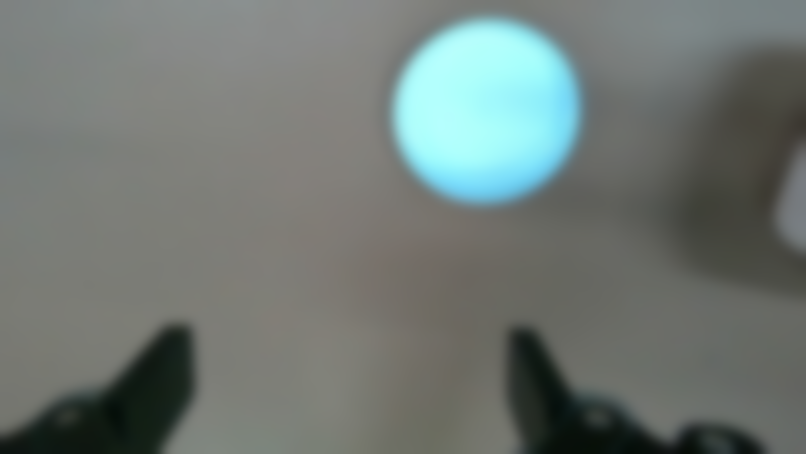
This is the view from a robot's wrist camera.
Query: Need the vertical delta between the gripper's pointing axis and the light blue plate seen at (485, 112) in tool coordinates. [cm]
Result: up 7.3
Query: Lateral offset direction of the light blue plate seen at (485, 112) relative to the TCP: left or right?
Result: right
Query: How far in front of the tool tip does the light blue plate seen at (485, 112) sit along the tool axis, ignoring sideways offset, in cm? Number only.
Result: 39.5
